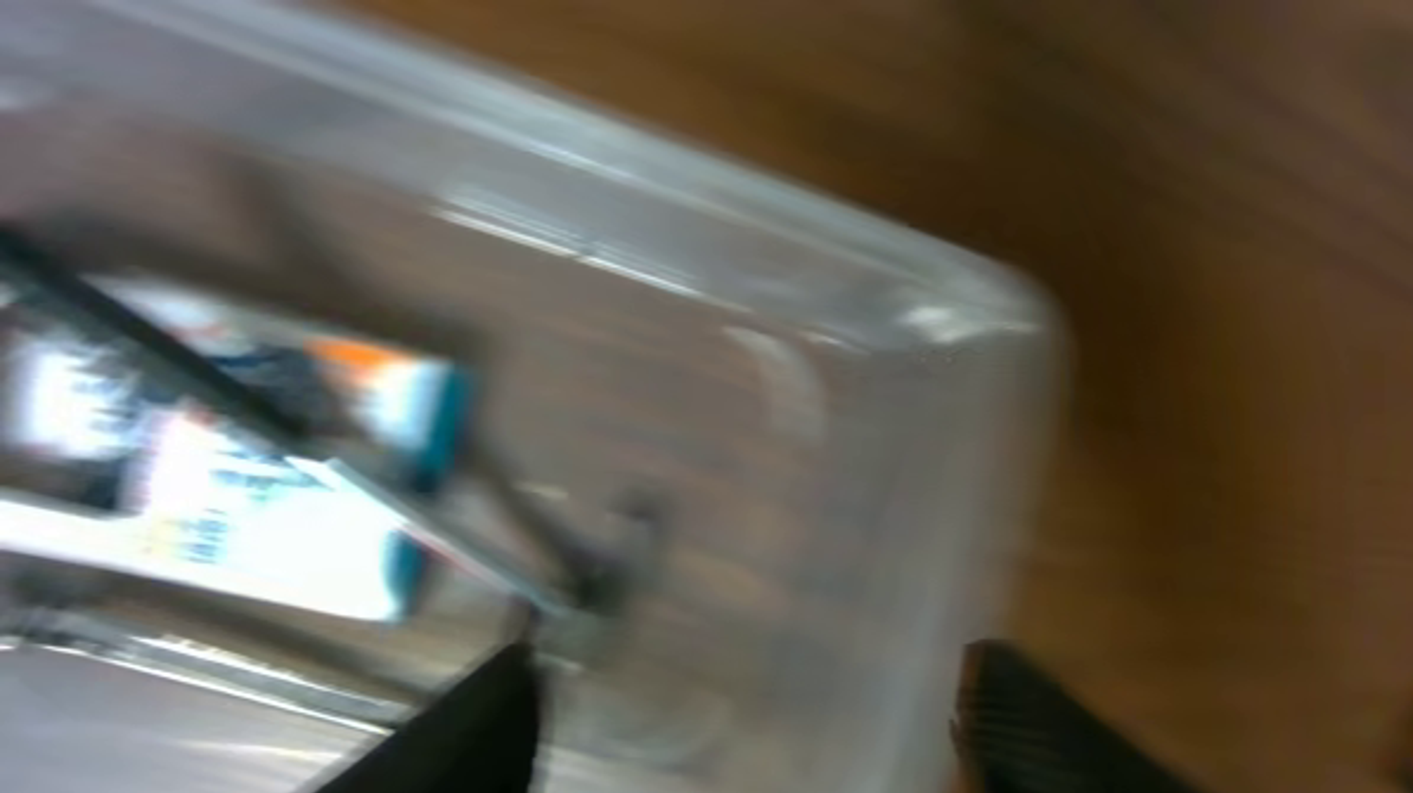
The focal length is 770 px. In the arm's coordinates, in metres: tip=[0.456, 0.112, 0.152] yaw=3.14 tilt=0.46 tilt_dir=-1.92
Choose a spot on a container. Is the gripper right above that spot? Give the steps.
Container: at (749, 356)
Spot straight below the gripper: (672, 531)
Offset right in the image: about 0.025 m
Offset up in the image: about 0.057 m
Image right, in the arm's axes = (cos(yaw), sin(yaw)) = (cos(3.14), sin(3.14)) = (-1.000, 0.002)
Image up, in the arm's axes = (-sin(yaw), cos(yaw)) = (-0.002, -1.000)
Move = offset right * image right + offset up * image up = 0.025 * (-1.000, 0.002) + 0.057 * (-0.002, -1.000) = (-0.025, -0.057) m
Target = tip + move = (0.456, 0.112) + (-0.025, -0.057) = (0.431, 0.055) m
Length of the move = sqrt((-0.025)^2 + (-0.057)^2) = 0.062 m
Lined up (within 0.02 m)? 0.062 >= 0.02, so no
